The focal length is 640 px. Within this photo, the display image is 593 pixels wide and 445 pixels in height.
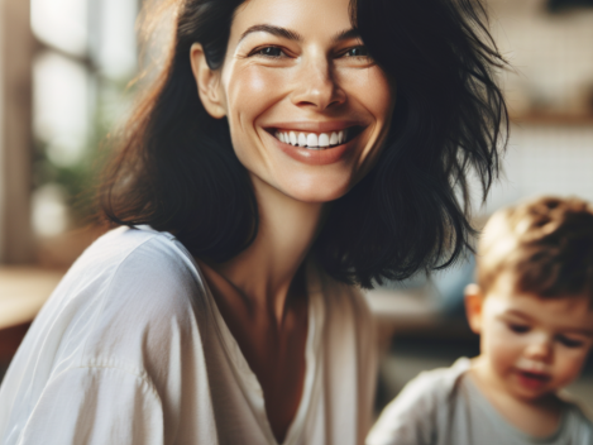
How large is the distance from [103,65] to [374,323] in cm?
463

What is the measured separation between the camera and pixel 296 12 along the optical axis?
2.30ft

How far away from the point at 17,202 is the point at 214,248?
10.3 feet

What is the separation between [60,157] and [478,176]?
11.2 feet

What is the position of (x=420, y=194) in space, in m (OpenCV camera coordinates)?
(0.17, -0.04, 0.87)

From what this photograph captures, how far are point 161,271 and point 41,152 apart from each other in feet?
11.2

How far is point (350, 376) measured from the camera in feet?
3.20

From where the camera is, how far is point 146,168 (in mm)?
853

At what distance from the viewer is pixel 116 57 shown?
18.1 ft

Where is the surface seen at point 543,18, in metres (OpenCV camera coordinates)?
(2.21, -1.83, 5.74)

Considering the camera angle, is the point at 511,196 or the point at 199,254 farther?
the point at 511,196

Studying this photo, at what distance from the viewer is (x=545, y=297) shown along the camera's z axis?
3.10ft

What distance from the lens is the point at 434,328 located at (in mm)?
4608

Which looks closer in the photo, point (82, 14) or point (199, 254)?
point (199, 254)

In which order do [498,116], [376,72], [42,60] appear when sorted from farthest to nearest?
[42,60]
[498,116]
[376,72]

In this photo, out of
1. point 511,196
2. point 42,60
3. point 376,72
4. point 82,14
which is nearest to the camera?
point 376,72

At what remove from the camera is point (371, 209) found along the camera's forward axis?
0.91 meters

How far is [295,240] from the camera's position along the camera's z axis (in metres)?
0.86

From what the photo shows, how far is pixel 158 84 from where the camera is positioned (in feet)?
2.83

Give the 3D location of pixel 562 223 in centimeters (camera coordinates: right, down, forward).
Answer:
(42, 0, 101)

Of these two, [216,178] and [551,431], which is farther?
[551,431]

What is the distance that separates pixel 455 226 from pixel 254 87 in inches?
14.0

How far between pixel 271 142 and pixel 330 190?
0.29 ft
